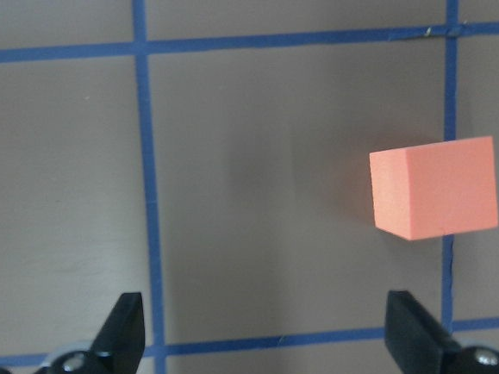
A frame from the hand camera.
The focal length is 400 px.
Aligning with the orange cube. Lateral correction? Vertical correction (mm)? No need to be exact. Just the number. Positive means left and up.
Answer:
(-117, 26)
